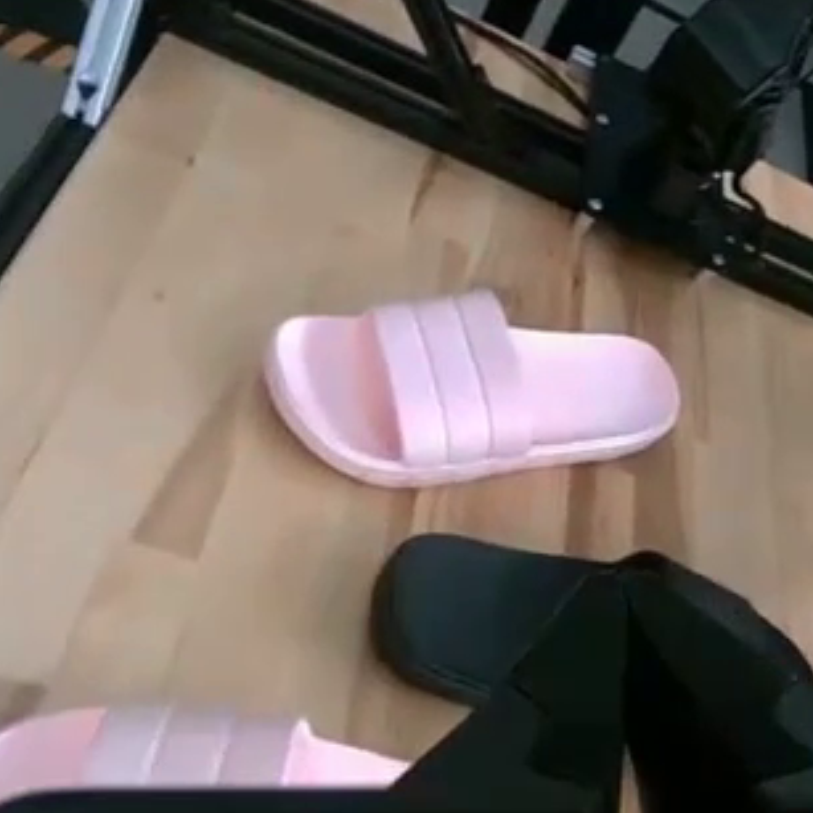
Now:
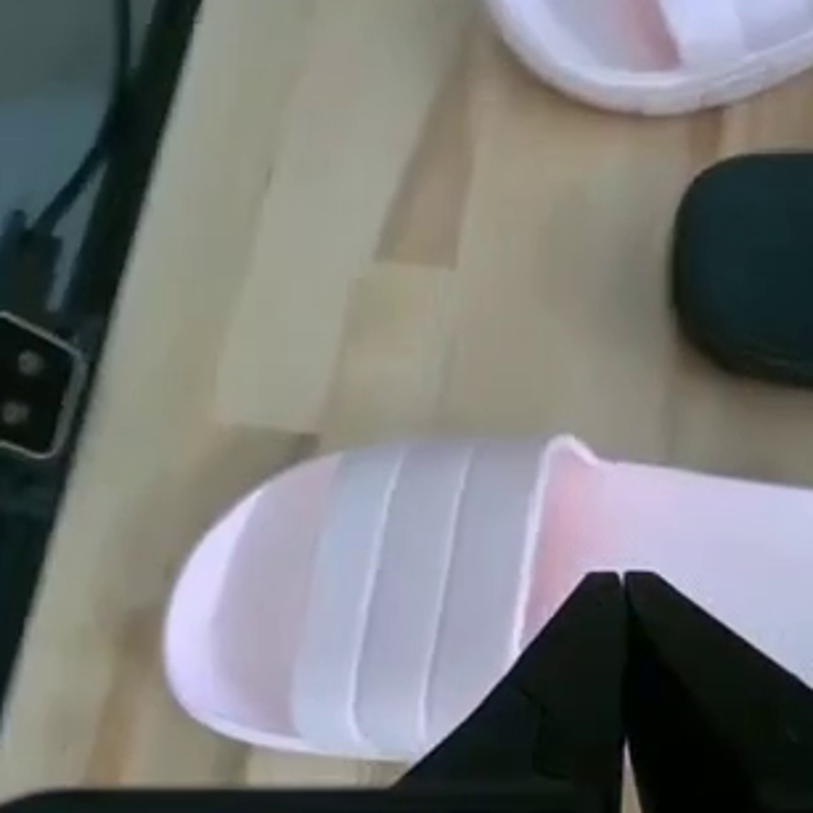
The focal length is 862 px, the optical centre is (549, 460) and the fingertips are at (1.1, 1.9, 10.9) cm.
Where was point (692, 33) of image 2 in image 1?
[414, 444]
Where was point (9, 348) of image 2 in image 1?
out of view
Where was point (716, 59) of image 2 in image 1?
[425, 463]
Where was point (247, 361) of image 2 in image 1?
out of view
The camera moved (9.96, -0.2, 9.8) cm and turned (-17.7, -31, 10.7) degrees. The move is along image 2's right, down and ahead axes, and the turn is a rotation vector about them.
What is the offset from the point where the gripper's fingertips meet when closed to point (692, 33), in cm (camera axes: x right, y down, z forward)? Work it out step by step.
Match in image 1: (414, 444)
Lens distortion: small
With the camera's turn undone = (414, 444) rotated by (17.7, 31, -10.7) degrees = (877, 132)
Disparity in x = 877 - 692 = 185 px
Pixels from centre = 877 - 549 = 328 px
Depth = (focal length · move right - pixels from centre · move ahead) / disparity = (862 · 9.96 - 328 · 9.8) / 185 = (8585.52 - 3214.4) / 185 = 5371.12 / 185 = 29.0 cm
Right of the camera ≈ 4.9 cm
Down from the camera ≈ -14.5 cm
From the fingertips = (right, down, depth) - fingertips = (4.9, -14.5, 29.0) - (1.1, 1.9, 10.9) = (3.8, -16.4, 18.1) cm
Is that point where the fingertips would close? no
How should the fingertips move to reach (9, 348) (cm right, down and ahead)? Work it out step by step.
Match in image 1: out of view, so can't triangulate
Estimated depth ≈ 28.7 cm
Right of the camera ≈ -18.2 cm
Down from the camera ≈ -3.8 cm
From the fingertips = (right, down, depth) - fingertips = (-18.2, -3.8, 28.7) - (1.1, 1.9, 10.9) = (-19.3, -5.7, 17.8) cm
Is that point where the fingertips would close? no
